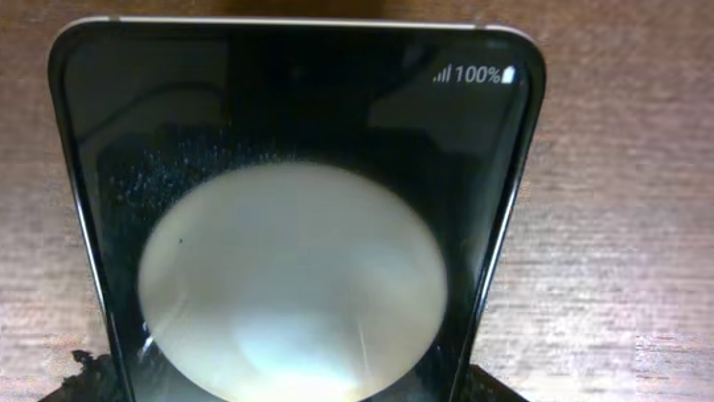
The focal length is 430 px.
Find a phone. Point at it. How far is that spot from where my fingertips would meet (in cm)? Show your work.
Where the fingertips would meet: at (293, 385), depth ≈ 9.5 cm
Phone: at (295, 118), depth ≈ 6.6 cm
Ahead = object depth - fingertip depth = 6.6 - 9.5 = -2.9 cm
Right of the fingertips ≈ 0.1 cm
Down from the fingertips ≈ -5.1 cm
Distance = √(ahead² + right² + down²) = √((-2.9)² + 0.1² + (-5.1)²) = 5.9 cm
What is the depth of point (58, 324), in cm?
12.0
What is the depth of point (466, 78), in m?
0.064
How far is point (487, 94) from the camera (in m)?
0.065
